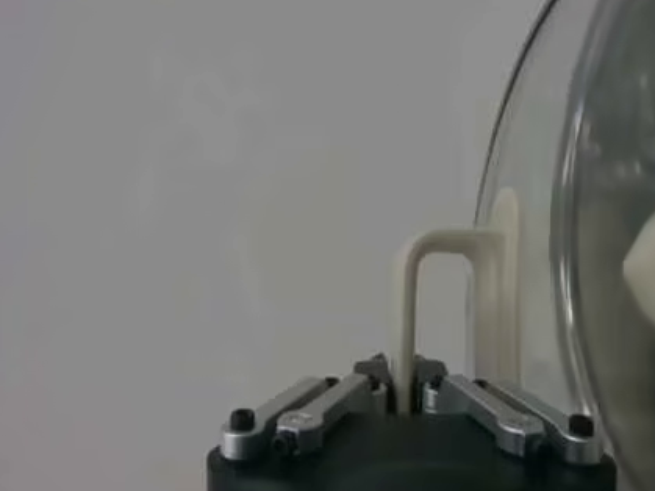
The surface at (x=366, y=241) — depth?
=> about 50.8 centimetres
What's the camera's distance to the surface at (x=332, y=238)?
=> about 51.0 centimetres
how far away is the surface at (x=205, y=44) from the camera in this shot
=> about 51.6 centimetres
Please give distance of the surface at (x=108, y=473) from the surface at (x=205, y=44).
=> about 42.8 centimetres
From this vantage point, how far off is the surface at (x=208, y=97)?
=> about 51.4 centimetres
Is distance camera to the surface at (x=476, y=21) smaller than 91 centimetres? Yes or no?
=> yes
